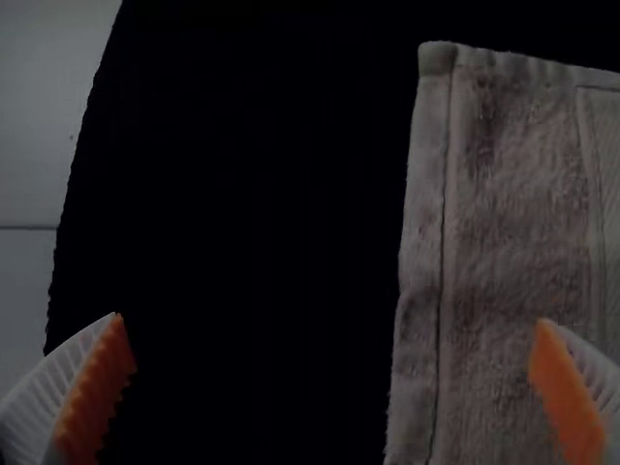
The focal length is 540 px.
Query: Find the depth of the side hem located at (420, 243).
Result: 16.6 centimeters.
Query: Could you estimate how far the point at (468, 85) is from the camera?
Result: 17.7 centimeters.
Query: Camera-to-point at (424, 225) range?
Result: 16.7 centimeters.
